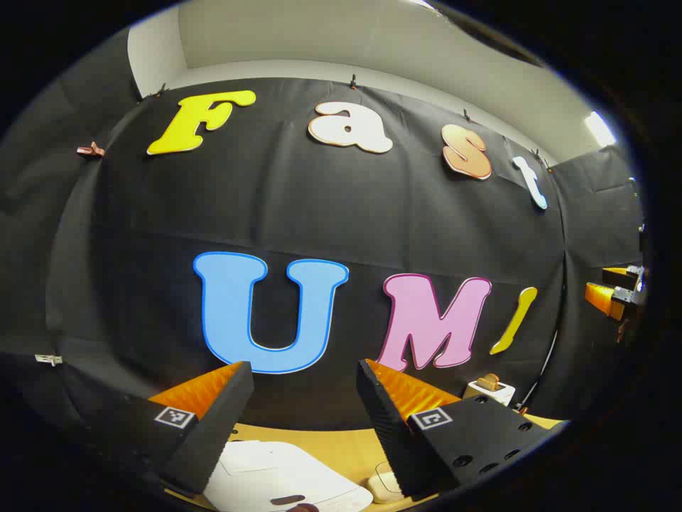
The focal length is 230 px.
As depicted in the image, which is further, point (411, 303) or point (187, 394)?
point (411, 303)

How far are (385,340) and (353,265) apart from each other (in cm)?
22.5

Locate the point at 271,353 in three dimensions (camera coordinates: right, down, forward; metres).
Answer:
(-0.150, 0.252, 0.452)

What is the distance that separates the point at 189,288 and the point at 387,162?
0.606 metres

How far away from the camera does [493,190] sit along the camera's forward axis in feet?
1.909

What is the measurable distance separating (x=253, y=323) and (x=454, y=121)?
0.988m

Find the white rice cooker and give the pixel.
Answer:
[278, 476]

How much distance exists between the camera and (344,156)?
0.529 m

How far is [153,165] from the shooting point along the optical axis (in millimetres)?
413

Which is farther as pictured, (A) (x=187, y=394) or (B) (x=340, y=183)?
(B) (x=340, y=183)

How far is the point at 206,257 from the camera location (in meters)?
0.433

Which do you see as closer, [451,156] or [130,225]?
[130,225]

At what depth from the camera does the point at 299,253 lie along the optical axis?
483 mm

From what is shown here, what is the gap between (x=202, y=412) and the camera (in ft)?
0.213

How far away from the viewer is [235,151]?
0.474 meters

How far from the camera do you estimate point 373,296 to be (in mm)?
511

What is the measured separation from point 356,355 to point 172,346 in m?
0.457

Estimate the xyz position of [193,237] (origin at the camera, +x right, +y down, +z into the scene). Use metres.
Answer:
(-0.329, -0.051, 0.432)
